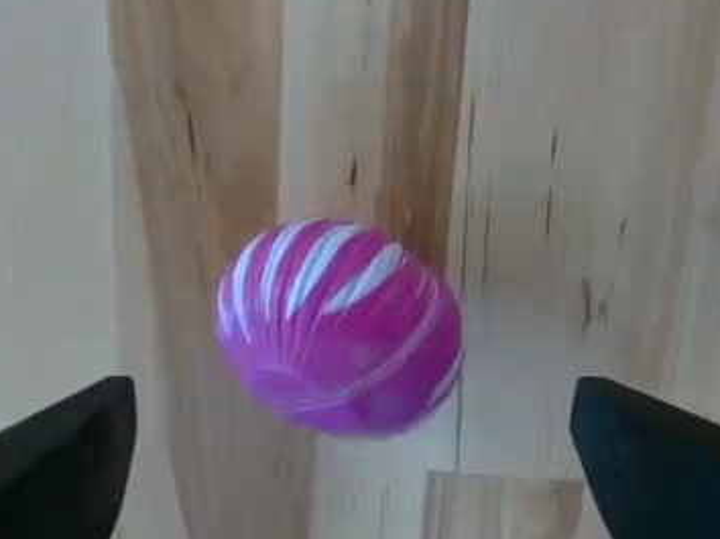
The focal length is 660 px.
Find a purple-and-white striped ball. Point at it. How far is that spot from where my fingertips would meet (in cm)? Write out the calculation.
Where the fingertips would meet: at (370, 412), depth ≈ 11.0 cm
Purple-and-white striped ball: at (338, 312), depth ≈ 13.5 cm
Ahead = object depth - fingertip depth = 13.5 - 11.0 = 2.5 cm
Right of the fingertips ≈ -0.4 cm
Down from the fingertips ≈ -1.6 cm
Total distance = √(ahead² + right² + down²) = √(2.5² + (-0.4)² + (-1.6)²) = 3.0 cm
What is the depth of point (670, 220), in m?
0.16
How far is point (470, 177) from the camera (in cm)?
16.3
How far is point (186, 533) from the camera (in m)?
0.20
